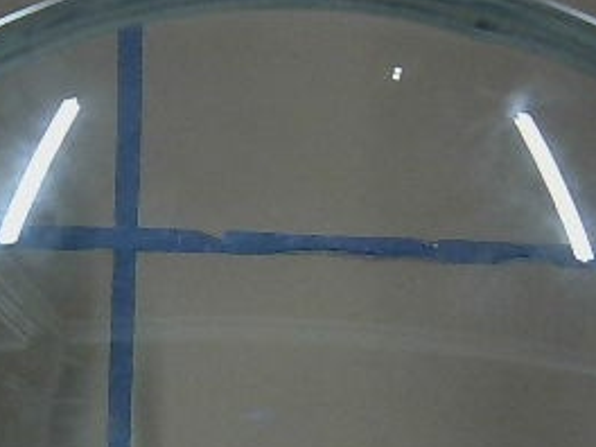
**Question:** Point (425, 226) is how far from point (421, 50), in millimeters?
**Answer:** 71 mm

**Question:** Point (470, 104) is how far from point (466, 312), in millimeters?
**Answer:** 86 mm

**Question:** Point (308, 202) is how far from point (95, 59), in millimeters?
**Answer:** 104 mm

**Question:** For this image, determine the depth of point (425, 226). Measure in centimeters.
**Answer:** 44.2 cm

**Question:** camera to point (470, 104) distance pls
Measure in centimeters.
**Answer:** 44.0 cm

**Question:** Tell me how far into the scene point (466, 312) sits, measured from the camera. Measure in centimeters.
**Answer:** 44.6 cm

